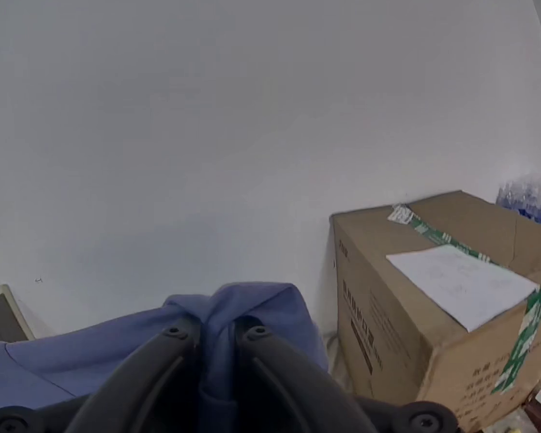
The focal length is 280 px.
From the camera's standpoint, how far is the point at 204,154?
0.84 m

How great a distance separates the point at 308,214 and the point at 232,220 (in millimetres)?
254

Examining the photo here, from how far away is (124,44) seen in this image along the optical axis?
700 mm

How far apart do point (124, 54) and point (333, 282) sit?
1.09 meters

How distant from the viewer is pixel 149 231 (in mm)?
896

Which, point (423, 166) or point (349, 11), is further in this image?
point (423, 166)

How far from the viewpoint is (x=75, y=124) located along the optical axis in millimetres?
760

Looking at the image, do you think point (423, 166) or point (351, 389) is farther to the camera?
point (423, 166)

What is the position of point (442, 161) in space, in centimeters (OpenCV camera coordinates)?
(64.7, -18.8, 90.0)

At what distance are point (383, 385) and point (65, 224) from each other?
45.52 inches

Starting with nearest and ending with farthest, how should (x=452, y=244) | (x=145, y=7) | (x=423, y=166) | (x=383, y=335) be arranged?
(x=383, y=335), (x=452, y=244), (x=145, y=7), (x=423, y=166)

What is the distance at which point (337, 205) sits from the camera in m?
0.92

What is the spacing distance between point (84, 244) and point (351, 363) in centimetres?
105.6

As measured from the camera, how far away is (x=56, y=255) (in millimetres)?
893

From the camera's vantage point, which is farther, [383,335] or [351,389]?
[351,389]

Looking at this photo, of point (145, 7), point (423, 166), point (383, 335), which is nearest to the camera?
point (383, 335)

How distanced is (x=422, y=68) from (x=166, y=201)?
39.83 inches

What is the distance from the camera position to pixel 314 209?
92.0 centimetres

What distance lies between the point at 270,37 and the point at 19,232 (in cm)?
127.4

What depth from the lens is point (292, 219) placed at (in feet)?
3.03

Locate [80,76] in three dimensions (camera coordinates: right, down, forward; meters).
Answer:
(-0.641, -0.489, 0.711)

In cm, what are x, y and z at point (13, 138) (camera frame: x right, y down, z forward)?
(-101.0, -30.7, 73.5)

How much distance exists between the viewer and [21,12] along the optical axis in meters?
0.57
